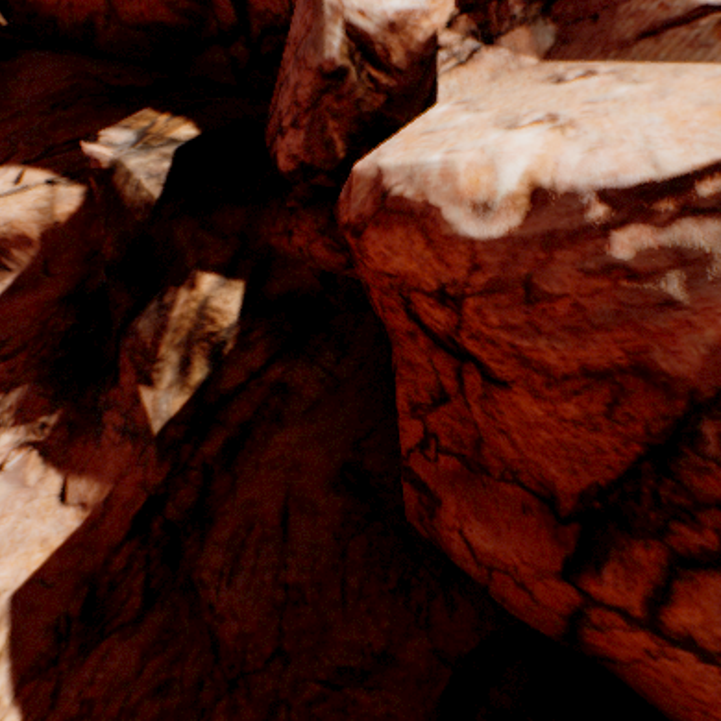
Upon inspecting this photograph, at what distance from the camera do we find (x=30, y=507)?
12208 mm

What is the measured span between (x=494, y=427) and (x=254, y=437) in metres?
4.67

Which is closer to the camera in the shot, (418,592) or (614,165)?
(614,165)

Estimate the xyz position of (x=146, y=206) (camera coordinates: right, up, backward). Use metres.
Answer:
(-4.36, 3.24, -12.58)

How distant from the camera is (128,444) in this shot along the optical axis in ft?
38.8

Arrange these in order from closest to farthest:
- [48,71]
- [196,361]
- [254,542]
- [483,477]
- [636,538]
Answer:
[636,538]
[483,477]
[254,542]
[196,361]
[48,71]

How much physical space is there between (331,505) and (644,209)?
685 cm

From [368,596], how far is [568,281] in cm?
591

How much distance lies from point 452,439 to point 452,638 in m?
2.84

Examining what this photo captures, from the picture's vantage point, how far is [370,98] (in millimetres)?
10444

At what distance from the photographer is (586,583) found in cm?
728

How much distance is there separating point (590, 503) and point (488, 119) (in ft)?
17.1

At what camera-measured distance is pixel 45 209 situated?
15.9 m

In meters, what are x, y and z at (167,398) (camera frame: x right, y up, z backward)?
(-3.45, -0.65, -11.30)

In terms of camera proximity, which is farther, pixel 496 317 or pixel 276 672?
pixel 276 672

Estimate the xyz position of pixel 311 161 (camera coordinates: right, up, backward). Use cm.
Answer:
(-87, 375, -1101)

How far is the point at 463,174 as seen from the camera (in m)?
6.56

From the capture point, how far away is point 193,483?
10.7m

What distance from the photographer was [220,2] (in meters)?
19.0

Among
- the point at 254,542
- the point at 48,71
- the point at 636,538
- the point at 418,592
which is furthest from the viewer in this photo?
the point at 48,71

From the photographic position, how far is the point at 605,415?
6261 millimetres

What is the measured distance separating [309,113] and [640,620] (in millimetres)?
9504

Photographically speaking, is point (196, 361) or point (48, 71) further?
point (48, 71)
